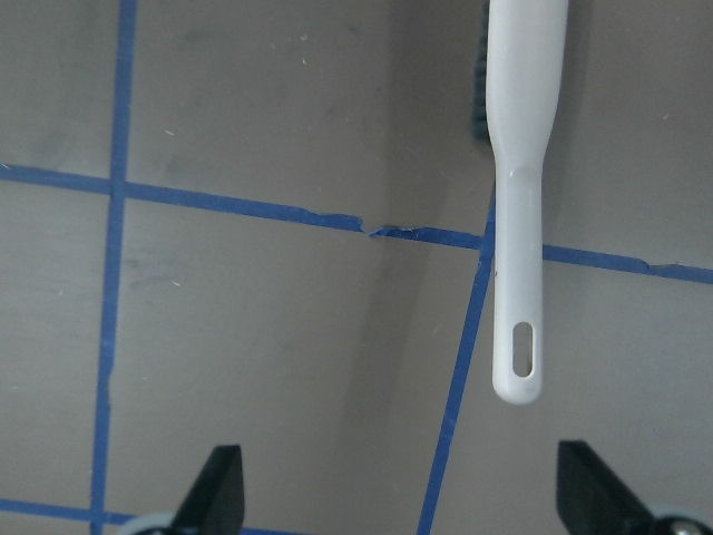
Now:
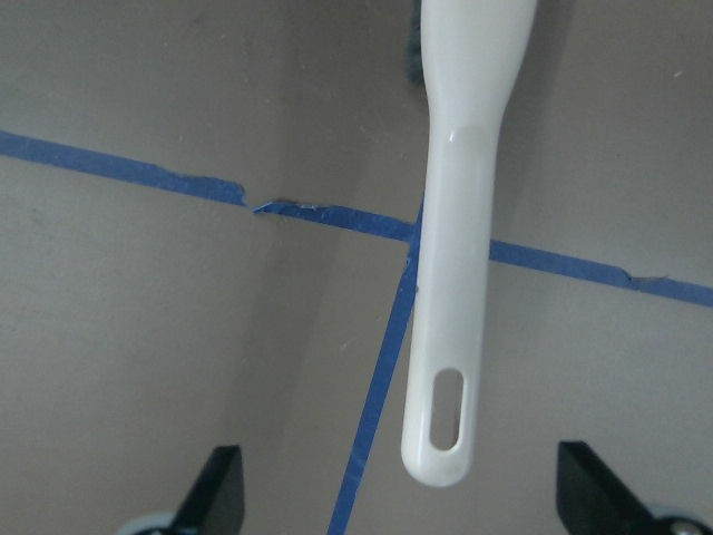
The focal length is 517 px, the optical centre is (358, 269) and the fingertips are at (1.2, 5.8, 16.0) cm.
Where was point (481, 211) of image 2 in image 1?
[535, 220]
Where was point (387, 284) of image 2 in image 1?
[465, 282]
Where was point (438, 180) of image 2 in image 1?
[504, 202]
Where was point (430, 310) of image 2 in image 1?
[506, 286]
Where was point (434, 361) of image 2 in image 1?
[512, 318]
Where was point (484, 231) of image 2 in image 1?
[538, 233]
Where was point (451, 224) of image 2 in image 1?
[516, 230]
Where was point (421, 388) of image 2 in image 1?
[504, 337]
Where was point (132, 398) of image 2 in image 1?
[282, 379]
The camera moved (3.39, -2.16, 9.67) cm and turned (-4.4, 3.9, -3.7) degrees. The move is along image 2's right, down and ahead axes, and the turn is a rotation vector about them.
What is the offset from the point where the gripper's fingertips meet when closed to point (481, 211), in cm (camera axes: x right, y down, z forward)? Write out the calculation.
Match in image 1: (535, 220)
Lens distortion: small
Corrected for the turn = (535, 220) rotated by (4.4, -3.9, 3.7) degrees = (502, 191)
Disparity in x = 502 - 481 = 21 px
Pixels from centre = 502 - 358 = 144 px
Depth = (focal length × move right - pixels from centre × move ahead) / disparity = (517 × 3.39 - 144 × 9.67) / 21 = (1752.63 - 1392.48) / 21 = 360.15 / 21 = 17.1 cm
Right of the camera = (x - centre x) × depth / focal length = (481 - 358) × 17.1 / 517 = 4.1 cm
Down from the camera = (y - centre y) × depth / focal length = (211 - 269) × 17.1 / 517 = -1.9 cm
From the fingertips = (right, down, depth) - fingertips = (4.1, -1.9, 17.1) - (1.2, 5.8, 16.0) = (2.9, -7.7, 1.1) cm
Would closing now pinch that exact spot? no
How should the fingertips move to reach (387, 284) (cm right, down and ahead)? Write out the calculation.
Match in image 1: (465, 282)
Lens distortion: small
Corrected for the turn = (465, 282) rotated by (4.4, -3.9, 3.7) degrees = (429, 248)
Disparity in x = 429 - 387 = 42 px
Pixels from centre = 429 - 358 = 71 px
Depth = (focal length × move right - pixels from centre × move ahead) / disparity = (517 × 3.39 - 71 × 9.67) / 42 = (1752.63 - 686.57) / 42 = 1066.06 / 42 = 25.4 cm
Right of the camera = (x - centre x) × depth / focal length = (387 - 358) × 25.4 / 517 = 1.4 cm
Down from the camera = (y - centre y) × depth / focal length = (284 - 269) × 25.4 / 517 = 0.7 cm
From the fingertips = (right, down, depth) - fingertips = (1.4, 0.7, 25.4) - (1.2, 5.8, 16.0) = (0.2, -5.1, 9.4) cm
Would closing now pinch that exact spot? no
